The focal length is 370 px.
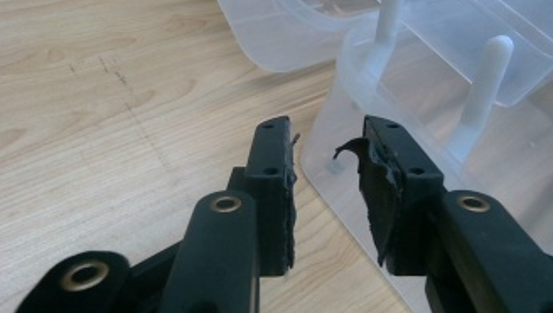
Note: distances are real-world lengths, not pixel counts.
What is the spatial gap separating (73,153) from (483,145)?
0.333m

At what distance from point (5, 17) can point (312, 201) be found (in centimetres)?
26.4

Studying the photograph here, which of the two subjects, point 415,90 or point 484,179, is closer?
point 484,179

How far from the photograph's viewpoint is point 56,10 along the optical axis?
0.297 metres

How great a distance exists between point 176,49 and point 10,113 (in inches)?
4.88

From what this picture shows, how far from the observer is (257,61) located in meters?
0.302

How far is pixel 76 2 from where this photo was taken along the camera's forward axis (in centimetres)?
30.8

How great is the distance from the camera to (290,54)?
1.019 feet

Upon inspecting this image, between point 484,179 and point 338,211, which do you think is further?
point 484,179

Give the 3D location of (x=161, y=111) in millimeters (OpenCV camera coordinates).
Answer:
(-82, -32, 265)

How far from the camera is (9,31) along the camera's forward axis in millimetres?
274

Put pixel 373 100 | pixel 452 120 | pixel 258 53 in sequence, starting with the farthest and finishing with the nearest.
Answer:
pixel 452 120, pixel 258 53, pixel 373 100

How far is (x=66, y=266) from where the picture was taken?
0.063m

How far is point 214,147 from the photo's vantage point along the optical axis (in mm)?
259

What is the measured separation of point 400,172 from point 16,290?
194 mm

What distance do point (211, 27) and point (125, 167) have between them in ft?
0.528

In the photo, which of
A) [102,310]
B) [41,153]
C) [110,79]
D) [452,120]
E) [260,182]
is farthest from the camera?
[452,120]

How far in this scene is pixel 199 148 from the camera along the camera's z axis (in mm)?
255

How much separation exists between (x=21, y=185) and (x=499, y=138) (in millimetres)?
386

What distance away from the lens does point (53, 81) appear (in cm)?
25.8

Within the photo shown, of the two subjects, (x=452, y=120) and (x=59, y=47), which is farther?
(x=452, y=120)

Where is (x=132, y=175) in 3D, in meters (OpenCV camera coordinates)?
(-0.089, 0.012, 0.232)

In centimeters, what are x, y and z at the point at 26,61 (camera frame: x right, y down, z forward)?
(-17.4, -6.6, 26.2)
